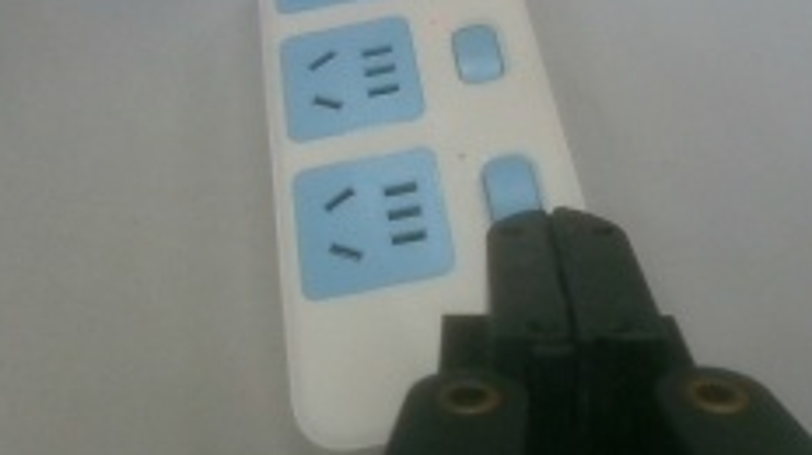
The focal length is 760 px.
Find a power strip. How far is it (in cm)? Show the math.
Location: (414, 120)
Endpoints: (275, 169), (565, 145)
Size in pixels = sqrt((565 - 275)^2 + (169 - 145)^2) = 291 px
Actual size: about 6.9 cm
Depth = focal length * actual size / size in pixels = 760 * 6.9 / 291 = 18.0 cm
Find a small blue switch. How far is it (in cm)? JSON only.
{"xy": [512, 187], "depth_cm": 17.5}
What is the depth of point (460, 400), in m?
0.075
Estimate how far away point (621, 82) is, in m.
0.224
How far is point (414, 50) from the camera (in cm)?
19.6
